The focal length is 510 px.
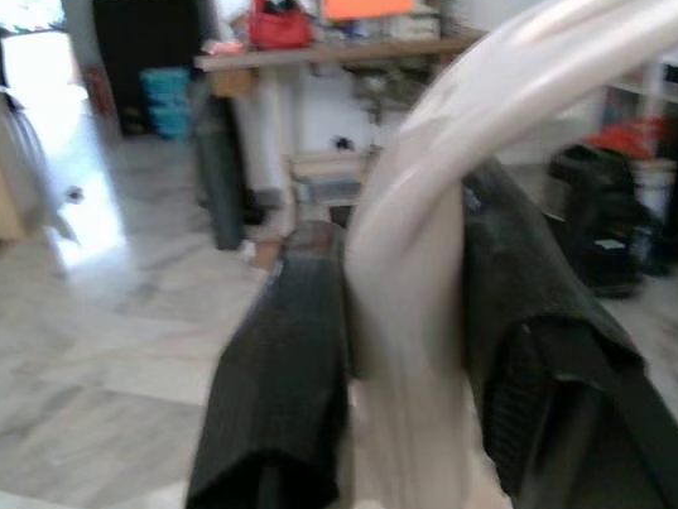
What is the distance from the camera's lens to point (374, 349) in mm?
80

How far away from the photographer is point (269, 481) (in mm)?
92

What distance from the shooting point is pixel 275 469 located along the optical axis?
9.2cm

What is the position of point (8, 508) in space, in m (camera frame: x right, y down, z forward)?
(-0.641, 0.491, 1.009)

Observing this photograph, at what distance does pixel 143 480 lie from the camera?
1.039 meters

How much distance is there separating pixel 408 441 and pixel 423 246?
4.3 cm

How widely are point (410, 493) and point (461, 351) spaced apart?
40 mm

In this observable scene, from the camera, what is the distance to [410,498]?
0.104m

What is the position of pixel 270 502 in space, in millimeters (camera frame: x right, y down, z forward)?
(-12, 44, 92)

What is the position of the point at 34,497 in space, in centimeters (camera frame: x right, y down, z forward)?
(-60.0, 47.8, 102.4)

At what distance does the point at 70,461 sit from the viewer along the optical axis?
1.091 metres

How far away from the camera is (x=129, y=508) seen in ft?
3.248

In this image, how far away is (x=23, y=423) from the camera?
3.924 feet

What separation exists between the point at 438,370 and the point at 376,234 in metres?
0.027

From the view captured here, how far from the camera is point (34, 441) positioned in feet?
3.762
